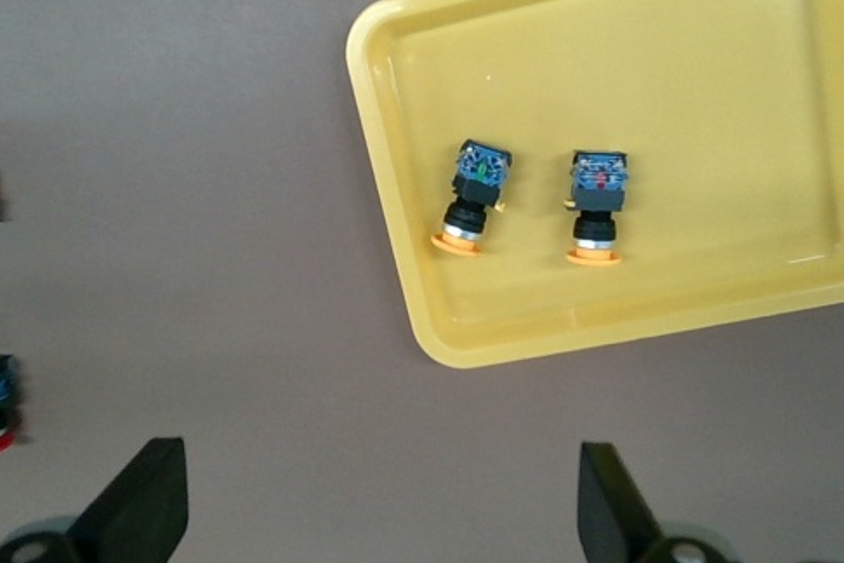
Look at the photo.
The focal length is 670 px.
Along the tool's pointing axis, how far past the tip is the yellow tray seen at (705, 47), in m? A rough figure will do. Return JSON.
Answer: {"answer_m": 0.31}
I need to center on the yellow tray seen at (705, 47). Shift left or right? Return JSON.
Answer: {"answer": "right"}
